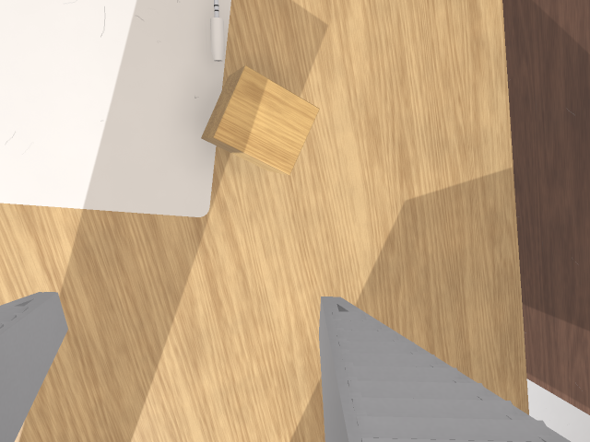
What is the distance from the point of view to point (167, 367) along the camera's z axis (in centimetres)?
35.0

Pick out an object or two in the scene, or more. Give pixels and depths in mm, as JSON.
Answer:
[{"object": "block", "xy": [260, 122], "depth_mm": 292}]

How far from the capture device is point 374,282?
0.41 metres

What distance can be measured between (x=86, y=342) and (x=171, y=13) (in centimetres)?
25.8

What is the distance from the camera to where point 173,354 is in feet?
1.15

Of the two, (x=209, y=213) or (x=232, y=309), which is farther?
(x=232, y=309)

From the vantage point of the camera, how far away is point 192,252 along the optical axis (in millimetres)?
342

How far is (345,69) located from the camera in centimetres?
36.5

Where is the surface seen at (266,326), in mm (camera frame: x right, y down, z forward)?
(-26, 95, 379)

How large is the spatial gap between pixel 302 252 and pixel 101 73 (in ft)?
0.70

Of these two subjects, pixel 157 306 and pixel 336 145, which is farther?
pixel 336 145

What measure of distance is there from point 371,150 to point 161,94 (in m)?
0.19

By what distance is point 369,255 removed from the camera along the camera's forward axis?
1.336 ft

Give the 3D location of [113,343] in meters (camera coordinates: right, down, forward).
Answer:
(-0.144, 0.097, 0.330)

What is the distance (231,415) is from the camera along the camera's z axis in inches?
15.01

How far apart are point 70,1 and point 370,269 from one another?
1.067ft

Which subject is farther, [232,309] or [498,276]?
[498,276]

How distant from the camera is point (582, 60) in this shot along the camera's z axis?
1.951 ft
